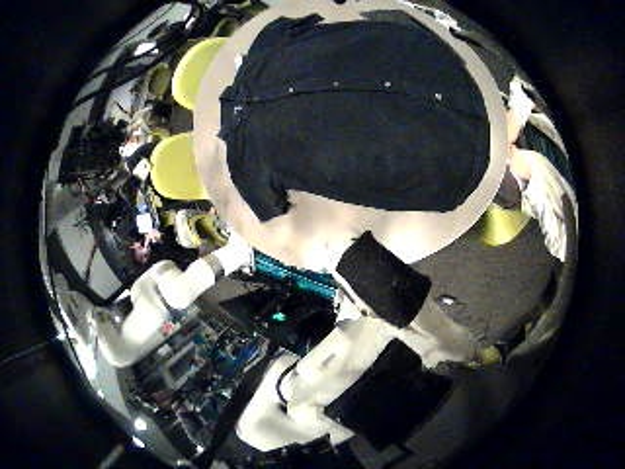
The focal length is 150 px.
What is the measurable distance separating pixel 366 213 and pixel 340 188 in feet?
0.221

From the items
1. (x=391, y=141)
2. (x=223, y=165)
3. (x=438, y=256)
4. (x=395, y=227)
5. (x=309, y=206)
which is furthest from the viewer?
(x=438, y=256)

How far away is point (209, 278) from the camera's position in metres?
0.389

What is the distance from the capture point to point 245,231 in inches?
16.64

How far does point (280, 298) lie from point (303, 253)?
19.9 cm

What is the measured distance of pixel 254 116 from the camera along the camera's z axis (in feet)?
0.917

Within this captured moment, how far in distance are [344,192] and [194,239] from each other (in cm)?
159.5

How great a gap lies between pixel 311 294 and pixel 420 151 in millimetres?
490

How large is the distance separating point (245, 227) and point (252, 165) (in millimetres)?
182

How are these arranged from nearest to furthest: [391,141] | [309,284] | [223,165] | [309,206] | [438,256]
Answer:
[391,141] < [309,206] < [223,165] < [309,284] < [438,256]

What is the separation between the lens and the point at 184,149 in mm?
688

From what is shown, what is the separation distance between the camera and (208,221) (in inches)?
59.42

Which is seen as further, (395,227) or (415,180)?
(395,227)

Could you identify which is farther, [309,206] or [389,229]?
[309,206]

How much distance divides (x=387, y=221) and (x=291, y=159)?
0.224 m

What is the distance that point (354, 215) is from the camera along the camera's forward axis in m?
0.274

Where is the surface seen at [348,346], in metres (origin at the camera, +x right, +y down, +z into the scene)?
(0.077, 0.216, 0.223)

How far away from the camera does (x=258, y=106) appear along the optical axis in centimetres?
26.5

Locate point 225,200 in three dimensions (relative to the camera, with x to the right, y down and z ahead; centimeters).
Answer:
(-25.4, -9.4, 41.6)

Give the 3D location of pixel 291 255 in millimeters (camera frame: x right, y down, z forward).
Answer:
(-39, 62, 372)

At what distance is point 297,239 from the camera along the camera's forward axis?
13.72 inches

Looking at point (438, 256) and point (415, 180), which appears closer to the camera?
point (415, 180)

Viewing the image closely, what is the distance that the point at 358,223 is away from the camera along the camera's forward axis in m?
0.276
